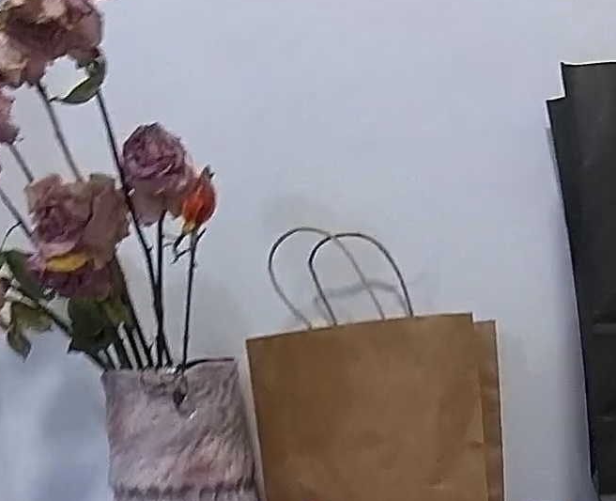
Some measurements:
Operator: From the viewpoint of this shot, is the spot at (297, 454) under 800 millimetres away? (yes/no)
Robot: yes
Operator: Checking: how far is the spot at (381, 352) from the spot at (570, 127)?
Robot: The estimated distance from the spot at (570, 127) to the spot at (381, 352) is 228 millimetres.
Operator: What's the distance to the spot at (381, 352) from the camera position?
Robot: In this image, the depth of the spot at (381, 352) is roughly 542 millimetres.
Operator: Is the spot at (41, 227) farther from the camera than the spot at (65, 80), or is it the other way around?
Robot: Of the two, the spot at (41, 227) and the spot at (65, 80), the farther is the spot at (65, 80).
